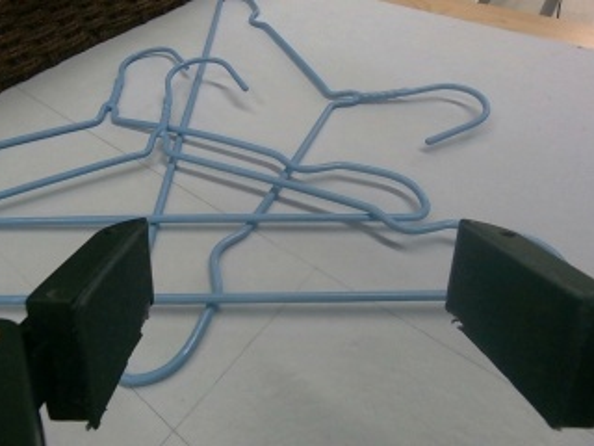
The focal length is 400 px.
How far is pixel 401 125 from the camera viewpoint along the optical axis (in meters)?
0.269

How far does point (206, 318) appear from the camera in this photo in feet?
0.577

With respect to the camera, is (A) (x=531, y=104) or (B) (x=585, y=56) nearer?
(A) (x=531, y=104)

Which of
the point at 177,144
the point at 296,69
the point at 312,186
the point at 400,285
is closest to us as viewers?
the point at 400,285

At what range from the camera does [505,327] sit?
0.076 m

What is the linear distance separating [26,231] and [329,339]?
171 millimetres

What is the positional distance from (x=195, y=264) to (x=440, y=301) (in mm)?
115

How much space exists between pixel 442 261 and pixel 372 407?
8.0 cm

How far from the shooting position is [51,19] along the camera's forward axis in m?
0.306

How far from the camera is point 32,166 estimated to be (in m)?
0.242

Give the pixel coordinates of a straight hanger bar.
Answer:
(288,298)

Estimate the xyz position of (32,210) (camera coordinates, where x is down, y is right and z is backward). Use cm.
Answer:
(-0.7, -15.2, -21.9)

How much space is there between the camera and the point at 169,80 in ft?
0.983

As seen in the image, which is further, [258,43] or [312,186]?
[258,43]

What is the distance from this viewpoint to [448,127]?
0.268 metres

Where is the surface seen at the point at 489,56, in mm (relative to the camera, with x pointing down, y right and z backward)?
(-130, 149, -327)

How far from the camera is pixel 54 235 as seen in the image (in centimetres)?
20.7

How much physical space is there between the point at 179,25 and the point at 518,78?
11.50 inches
